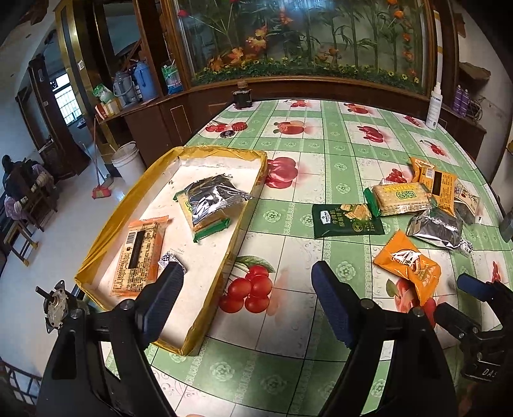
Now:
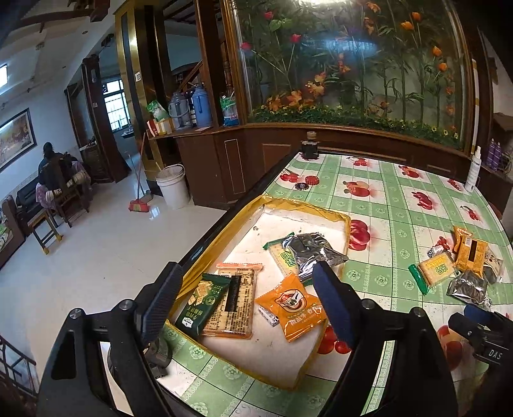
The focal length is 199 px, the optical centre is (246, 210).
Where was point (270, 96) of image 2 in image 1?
[211, 58]
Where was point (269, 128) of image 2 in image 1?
[213, 88]
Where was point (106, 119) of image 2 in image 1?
[59, 114]
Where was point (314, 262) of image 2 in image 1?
[205, 204]
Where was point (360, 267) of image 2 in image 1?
[281, 206]
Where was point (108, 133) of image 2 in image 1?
[63, 128]
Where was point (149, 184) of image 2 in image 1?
[108, 168]
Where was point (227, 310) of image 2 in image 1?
[130, 267]
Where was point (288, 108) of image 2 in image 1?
[230, 66]
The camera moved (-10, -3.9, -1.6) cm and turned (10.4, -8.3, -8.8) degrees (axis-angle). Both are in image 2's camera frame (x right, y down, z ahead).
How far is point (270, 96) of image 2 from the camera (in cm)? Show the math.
Same point in image 1: (211, 58)
Lens distortion: too large to triangulate
Estimated depth ≈ 129.0 cm
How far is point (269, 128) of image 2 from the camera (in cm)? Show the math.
Same point in image 1: (213, 88)
Lens distortion: too large to triangulate
Estimated depth ≈ 134.5 cm
